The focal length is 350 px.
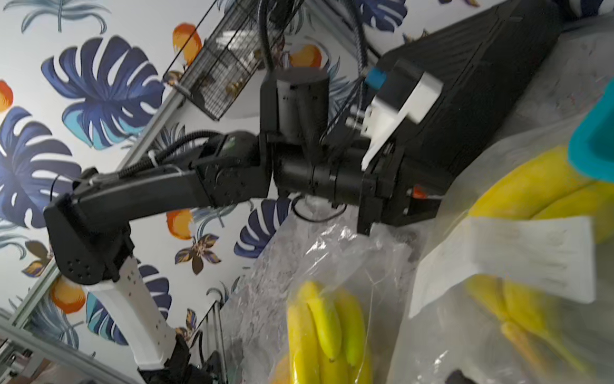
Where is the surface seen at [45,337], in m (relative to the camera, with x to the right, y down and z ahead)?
(-0.644, 0.334, 0.810)

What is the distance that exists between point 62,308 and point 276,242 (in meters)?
0.548

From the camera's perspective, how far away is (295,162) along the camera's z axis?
15.69 inches

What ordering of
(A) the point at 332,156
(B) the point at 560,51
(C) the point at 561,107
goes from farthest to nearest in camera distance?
1. (B) the point at 560,51
2. (C) the point at 561,107
3. (A) the point at 332,156

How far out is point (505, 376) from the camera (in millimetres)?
308

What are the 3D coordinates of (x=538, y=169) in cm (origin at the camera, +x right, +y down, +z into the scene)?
(17.7, -1.6, 29.0)

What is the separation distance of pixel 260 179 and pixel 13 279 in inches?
30.01

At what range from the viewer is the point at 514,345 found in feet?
1.041

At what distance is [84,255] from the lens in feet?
1.459

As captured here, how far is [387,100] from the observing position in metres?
0.335

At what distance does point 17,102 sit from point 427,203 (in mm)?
863

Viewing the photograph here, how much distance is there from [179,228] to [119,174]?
18.83 inches

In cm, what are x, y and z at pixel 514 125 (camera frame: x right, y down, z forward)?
(26.3, -7.9, 48.1)

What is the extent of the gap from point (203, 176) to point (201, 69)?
497 mm

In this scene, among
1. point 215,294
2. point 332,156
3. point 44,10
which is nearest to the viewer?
point 332,156

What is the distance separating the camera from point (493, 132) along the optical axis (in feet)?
1.603

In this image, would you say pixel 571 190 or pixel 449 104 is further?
pixel 449 104

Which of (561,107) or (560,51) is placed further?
(560,51)

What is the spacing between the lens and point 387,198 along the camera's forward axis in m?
0.373

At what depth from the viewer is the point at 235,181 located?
40.6 cm

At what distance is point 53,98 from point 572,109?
93.3 cm

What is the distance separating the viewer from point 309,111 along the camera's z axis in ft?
1.216

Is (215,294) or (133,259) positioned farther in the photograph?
(215,294)
